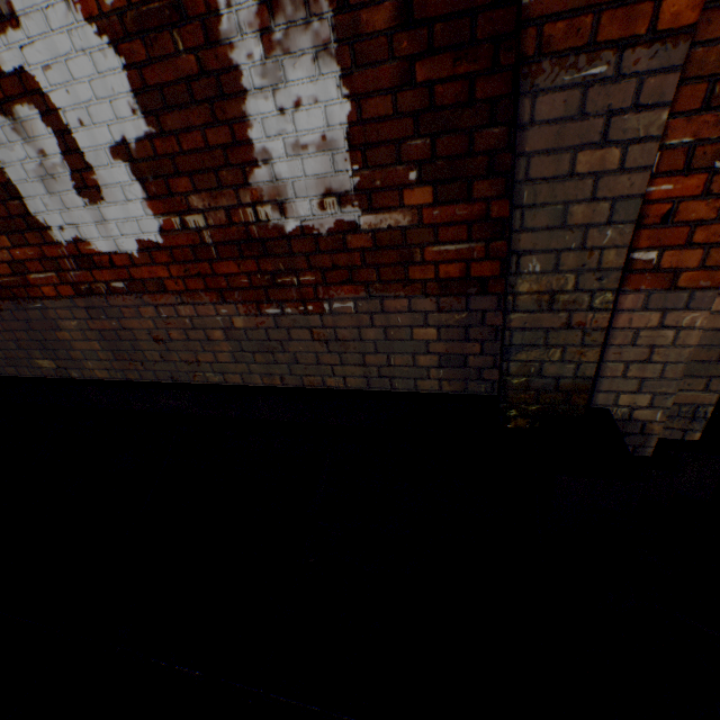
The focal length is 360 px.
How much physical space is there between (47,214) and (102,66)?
103 centimetres

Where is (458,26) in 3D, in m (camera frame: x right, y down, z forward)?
(0.37, -1.24, 1.34)

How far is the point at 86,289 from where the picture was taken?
2520 mm

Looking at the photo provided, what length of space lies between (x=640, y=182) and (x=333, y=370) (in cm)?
176

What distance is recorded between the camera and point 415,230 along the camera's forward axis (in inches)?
69.7

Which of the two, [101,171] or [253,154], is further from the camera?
[101,171]

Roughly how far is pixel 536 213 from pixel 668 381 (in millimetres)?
1131

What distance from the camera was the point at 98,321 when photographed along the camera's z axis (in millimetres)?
2664

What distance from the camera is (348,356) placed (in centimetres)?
229

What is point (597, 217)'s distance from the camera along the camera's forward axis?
1.39 metres

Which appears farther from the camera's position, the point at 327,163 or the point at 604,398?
the point at 604,398

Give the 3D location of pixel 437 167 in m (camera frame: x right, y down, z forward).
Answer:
(0.34, -0.86, 1.60)

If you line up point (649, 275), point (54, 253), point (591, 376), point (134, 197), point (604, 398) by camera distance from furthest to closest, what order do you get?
point (54, 253) > point (134, 197) > point (604, 398) > point (591, 376) > point (649, 275)

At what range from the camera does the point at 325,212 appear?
1.83 meters

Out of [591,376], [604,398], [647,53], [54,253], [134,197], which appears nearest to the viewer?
[647,53]

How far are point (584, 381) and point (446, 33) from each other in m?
1.62

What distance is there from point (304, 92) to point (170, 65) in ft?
2.12

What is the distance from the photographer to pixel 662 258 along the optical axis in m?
1.50

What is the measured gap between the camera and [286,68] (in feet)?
5.03

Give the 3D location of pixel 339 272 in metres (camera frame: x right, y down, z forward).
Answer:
(-0.12, -0.48, 1.99)

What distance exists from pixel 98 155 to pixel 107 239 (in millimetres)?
481

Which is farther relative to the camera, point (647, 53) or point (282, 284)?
point (282, 284)

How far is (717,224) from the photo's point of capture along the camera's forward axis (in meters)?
1.39
